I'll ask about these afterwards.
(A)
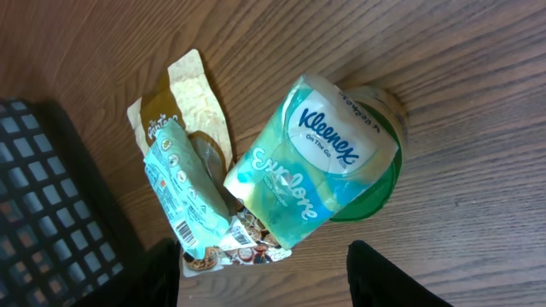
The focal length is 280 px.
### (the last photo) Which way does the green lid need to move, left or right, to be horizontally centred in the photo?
left

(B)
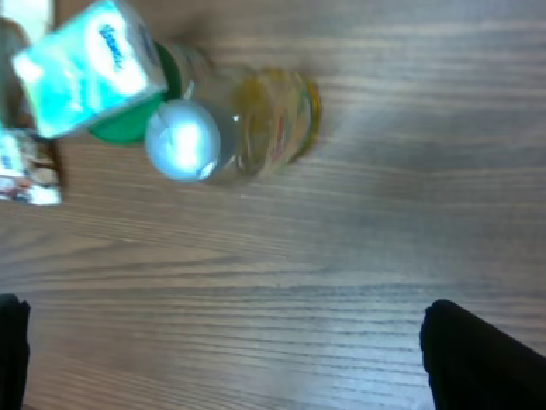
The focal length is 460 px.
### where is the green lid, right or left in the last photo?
left

